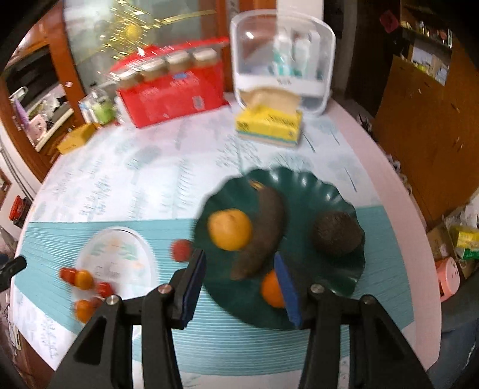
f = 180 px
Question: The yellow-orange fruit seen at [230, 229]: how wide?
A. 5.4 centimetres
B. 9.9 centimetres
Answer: A

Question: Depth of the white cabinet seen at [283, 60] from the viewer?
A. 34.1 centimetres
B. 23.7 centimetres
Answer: A

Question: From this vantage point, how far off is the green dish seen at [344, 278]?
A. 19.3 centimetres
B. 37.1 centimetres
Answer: A

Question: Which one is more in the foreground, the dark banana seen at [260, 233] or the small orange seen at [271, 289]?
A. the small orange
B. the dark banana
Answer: A

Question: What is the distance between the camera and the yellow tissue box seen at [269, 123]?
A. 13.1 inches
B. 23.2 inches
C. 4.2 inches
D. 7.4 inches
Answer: A

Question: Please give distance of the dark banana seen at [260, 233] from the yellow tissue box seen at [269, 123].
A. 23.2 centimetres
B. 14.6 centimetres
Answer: A

